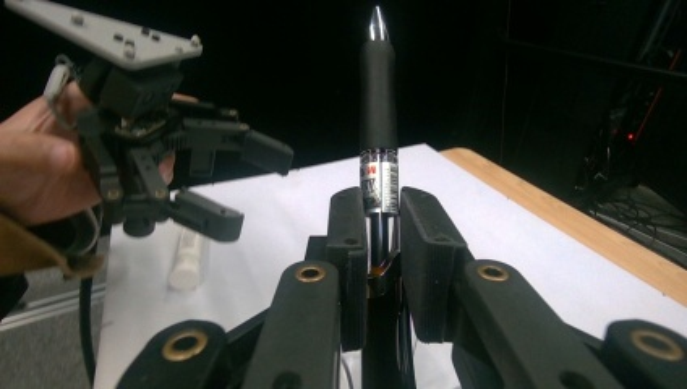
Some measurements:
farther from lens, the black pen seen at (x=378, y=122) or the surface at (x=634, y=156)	The surface at (x=634, y=156).
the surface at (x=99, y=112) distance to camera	21.8 cm.
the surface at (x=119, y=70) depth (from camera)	20.1 cm.
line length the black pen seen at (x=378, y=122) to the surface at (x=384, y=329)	5.7 cm.
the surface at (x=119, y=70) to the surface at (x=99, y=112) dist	3.5 cm.
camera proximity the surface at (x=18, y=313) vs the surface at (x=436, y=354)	The surface at (x=436, y=354).
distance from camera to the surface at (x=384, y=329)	8.8 cm.
